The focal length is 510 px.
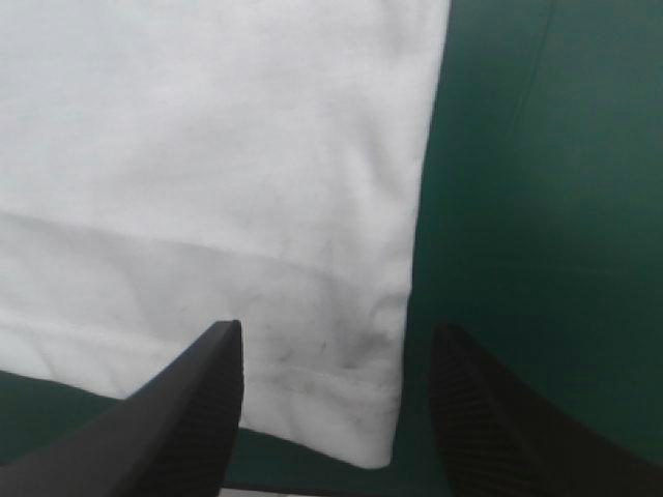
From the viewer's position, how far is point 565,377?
13.1cm

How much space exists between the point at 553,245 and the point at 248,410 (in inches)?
3.80

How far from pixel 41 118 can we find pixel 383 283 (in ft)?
0.339

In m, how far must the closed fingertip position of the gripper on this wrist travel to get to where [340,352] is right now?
0.018

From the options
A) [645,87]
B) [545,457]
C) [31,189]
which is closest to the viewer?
[545,457]

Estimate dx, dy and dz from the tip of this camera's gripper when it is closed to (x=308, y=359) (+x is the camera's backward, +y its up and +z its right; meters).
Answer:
(-0.020, -0.006, -0.008)

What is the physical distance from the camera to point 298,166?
0.129 metres

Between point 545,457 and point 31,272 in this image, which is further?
point 31,272

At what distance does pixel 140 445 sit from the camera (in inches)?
2.76

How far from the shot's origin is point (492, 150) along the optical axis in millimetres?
120

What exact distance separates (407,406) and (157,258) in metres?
0.082

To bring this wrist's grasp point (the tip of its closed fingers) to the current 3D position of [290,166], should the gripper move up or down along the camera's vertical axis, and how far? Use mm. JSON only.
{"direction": "up", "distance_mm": 47}

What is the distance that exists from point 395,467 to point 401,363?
3.6 cm

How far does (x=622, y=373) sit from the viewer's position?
5.02 inches

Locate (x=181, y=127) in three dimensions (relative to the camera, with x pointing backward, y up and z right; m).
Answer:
(-0.134, 0.025, -0.039)

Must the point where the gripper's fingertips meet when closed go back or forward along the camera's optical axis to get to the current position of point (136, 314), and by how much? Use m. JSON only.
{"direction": "forward", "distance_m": 0.031}

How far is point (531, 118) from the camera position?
117mm

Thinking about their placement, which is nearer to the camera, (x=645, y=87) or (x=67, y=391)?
(x=645, y=87)

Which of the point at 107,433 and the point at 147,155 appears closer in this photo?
the point at 107,433

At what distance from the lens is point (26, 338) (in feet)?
0.535

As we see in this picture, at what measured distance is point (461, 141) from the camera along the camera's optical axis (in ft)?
0.397

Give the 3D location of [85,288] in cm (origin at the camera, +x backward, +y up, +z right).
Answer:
(-15.4, -1.9, -7.3)

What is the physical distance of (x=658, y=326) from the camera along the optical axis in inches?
4.81

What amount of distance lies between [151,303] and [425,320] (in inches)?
3.11

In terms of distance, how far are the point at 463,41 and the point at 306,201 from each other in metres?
0.053

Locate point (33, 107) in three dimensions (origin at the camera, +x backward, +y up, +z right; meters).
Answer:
(-0.141, 0.032, -0.081)

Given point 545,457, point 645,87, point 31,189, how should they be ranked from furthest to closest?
point 31,189, point 645,87, point 545,457
